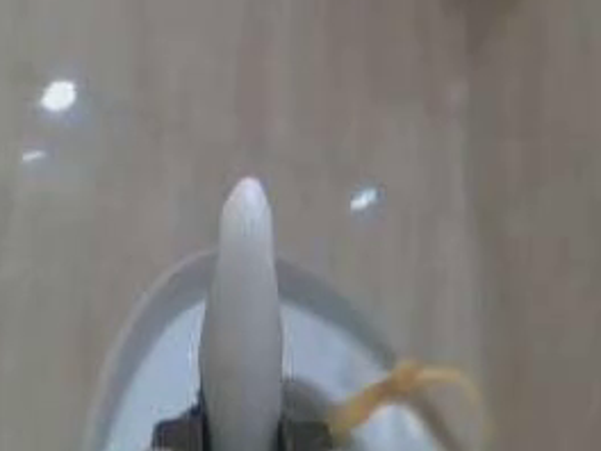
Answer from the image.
The distance between the lens and point (110, 12) is 38.8 inches.
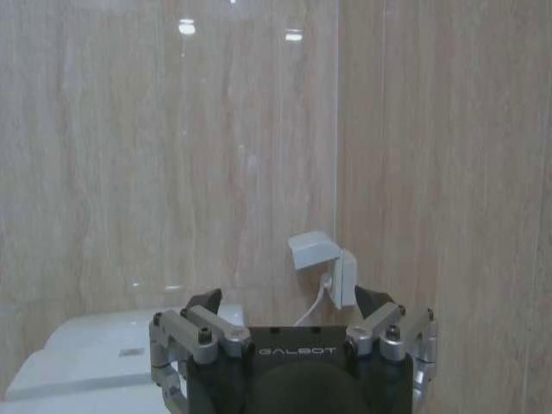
The distance between the lens and the wall socket at (348, 280) is 26.1 inches.
